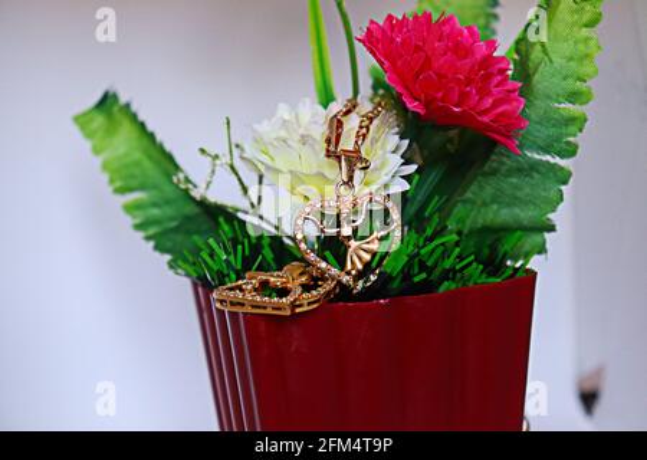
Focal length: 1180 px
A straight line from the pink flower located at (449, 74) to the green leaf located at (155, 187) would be 10.0 centimeters long.
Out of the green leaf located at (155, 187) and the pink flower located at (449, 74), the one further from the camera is the green leaf.
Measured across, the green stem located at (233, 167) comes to 0.2 centimeters.
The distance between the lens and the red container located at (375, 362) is 28.7 centimeters.
